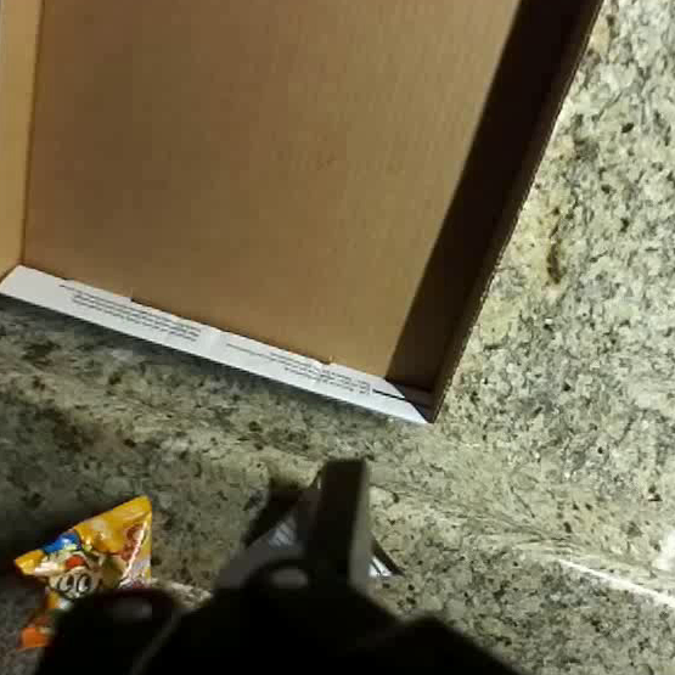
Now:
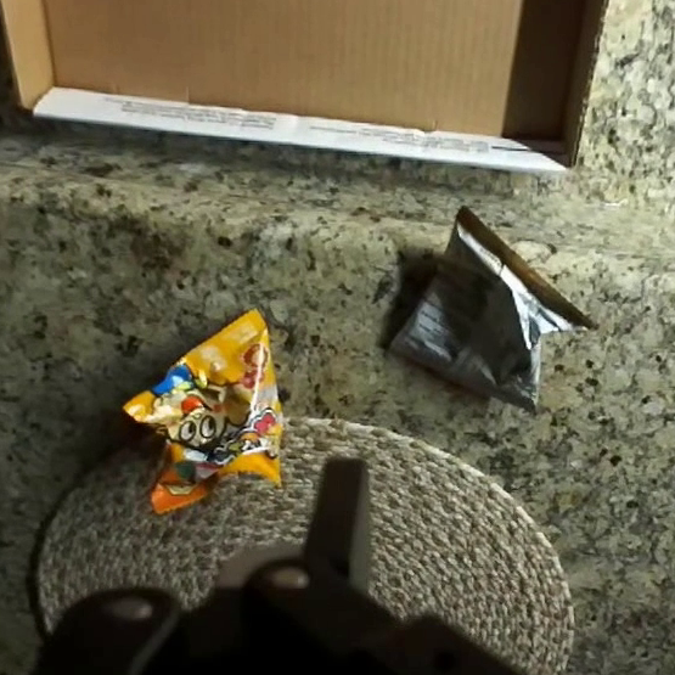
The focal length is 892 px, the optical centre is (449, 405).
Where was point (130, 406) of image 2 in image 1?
[21, 561]
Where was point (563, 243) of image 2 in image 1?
[407, 492]
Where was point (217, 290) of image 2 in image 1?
[116, 475]
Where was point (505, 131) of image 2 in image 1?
[388, 375]
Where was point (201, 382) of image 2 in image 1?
[86, 546]
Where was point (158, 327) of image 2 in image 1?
[61, 491]
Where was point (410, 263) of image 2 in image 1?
[278, 489]
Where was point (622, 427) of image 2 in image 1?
hidden
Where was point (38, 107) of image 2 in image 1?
[1, 286]
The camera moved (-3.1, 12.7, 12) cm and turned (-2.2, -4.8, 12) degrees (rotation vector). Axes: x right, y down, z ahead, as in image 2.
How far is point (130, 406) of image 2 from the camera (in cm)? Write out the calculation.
In image 1: (21, 561)
Lens distortion: small
Without the rotation = (21, 561) rotated by (2.2, 4.8, -12) degrees = (148, 596)
Disparity in y = 596 - 406 = 190 px
Pixels from centre = 596 - 405 = 191 px
Depth = (focal length × move down - pixels from centre × move ahead) / disparity = (892 × 12.7 - 191 × 12) / 190 = (11328.4 - 2292) / 190 = 9036.4 / 190 = 47.6 cm
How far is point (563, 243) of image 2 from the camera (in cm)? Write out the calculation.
In image 1: (407, 492)
Lens distortion: small
Without the rotation = (407, 492) rotated by (2.2, 4.8, -12) degrees = (497, 457)
Disparity in y = 457 - 243 = 214 px
Pixels from centre = 457 - 405 = 52 px
Depth = (focal length × move down - pixels from centre × move ahead) / disparity = (892 × 12.7 - 52 × 12) / 214 = (11328.4 - 624) / 214 = 10704.4 / 214 = 50.0 cm
